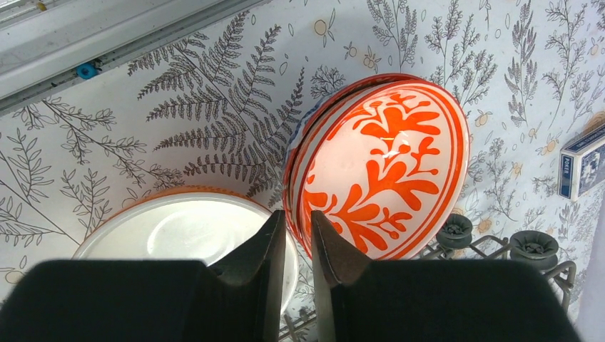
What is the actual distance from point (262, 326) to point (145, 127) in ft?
0.473

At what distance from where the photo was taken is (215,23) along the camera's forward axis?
0.167m

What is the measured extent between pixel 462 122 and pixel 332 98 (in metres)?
0.083

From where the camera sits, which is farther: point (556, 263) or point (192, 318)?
point (556, 263)

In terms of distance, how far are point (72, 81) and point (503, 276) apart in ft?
0.640

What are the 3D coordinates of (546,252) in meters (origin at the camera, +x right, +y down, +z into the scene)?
(0.175, 0.057, 0.220)

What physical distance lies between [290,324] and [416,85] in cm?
22.9

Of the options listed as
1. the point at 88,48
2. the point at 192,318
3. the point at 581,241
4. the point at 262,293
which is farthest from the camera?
the point at 581,241

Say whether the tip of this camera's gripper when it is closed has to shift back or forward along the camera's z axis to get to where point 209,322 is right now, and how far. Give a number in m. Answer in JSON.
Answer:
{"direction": "back", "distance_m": 0.106}

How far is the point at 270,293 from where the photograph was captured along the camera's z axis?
0.088 meters

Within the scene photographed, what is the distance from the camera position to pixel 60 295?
0.032 meters

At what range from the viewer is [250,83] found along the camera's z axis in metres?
0.186

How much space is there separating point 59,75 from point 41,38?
1.8cm

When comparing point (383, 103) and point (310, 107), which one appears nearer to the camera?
point (383, 103)

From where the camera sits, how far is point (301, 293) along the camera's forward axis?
0.889ft

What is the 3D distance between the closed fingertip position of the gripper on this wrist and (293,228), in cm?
1.9

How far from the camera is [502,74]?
10.03 inches

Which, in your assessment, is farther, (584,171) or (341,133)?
(584,171)

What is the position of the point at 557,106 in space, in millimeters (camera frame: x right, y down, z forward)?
(248, -67, 297)

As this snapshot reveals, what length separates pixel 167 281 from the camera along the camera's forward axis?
0.108ft

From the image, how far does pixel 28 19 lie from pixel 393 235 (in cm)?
22.7

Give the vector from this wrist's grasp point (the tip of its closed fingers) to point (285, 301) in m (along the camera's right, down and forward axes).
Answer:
(-0.009, 0.059, 0.037)

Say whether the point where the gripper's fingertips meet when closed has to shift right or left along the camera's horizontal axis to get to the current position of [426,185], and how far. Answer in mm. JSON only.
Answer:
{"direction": "right", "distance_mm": 82}

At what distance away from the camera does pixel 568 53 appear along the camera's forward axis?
273 mm

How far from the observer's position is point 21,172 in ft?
0.529

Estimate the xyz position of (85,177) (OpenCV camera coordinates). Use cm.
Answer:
(-12.5, 0.2, 17.3)

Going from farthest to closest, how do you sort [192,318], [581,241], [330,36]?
1. [581,241]
2. [330,36]
3. [192,318]
